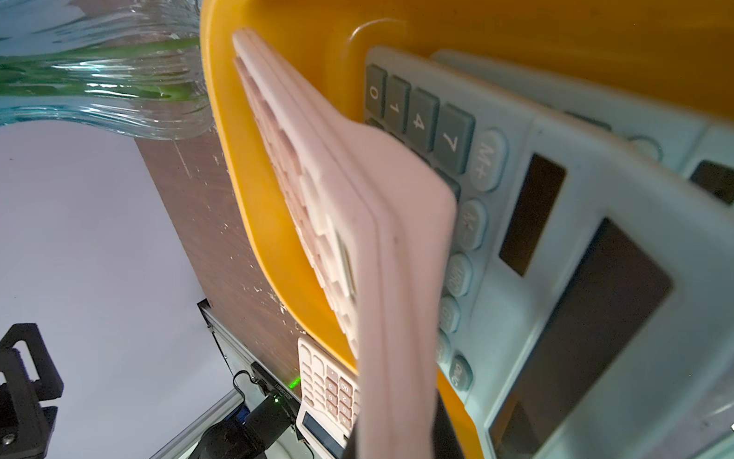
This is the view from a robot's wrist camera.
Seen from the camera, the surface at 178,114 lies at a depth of 239 millimetres.
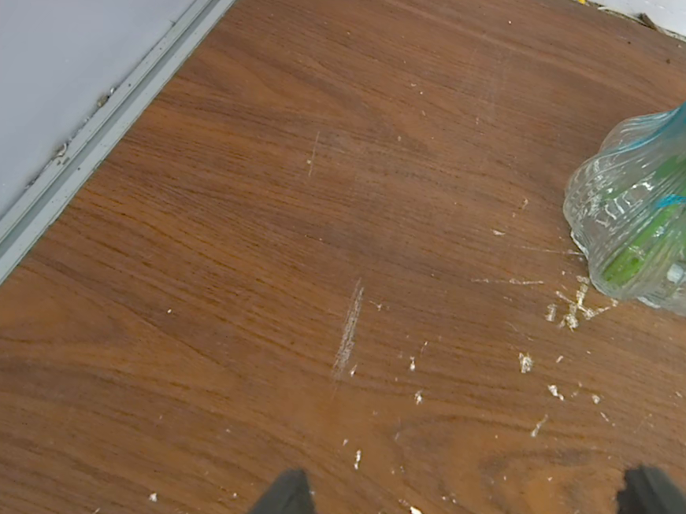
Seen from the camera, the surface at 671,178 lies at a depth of 242 millimetres.
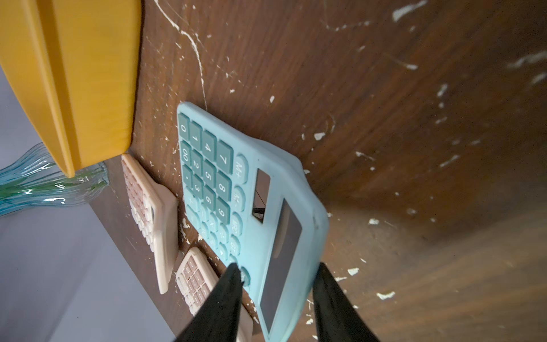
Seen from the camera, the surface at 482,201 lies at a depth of 77 millimetres.
